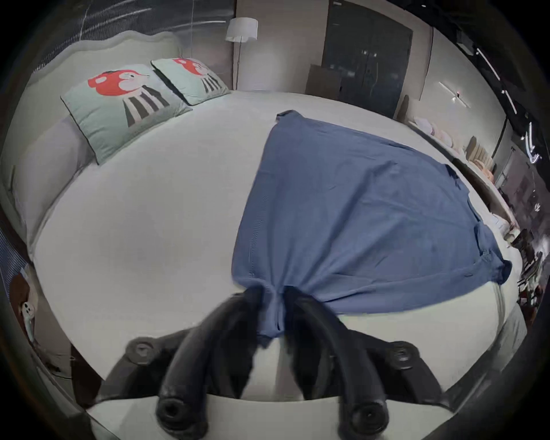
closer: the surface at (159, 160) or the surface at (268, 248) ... surface at (268, 248)
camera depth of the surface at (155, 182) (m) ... 0.191
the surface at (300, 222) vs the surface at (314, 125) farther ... surface at (314, 125)
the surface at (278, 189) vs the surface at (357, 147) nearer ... surface at (278, 189)
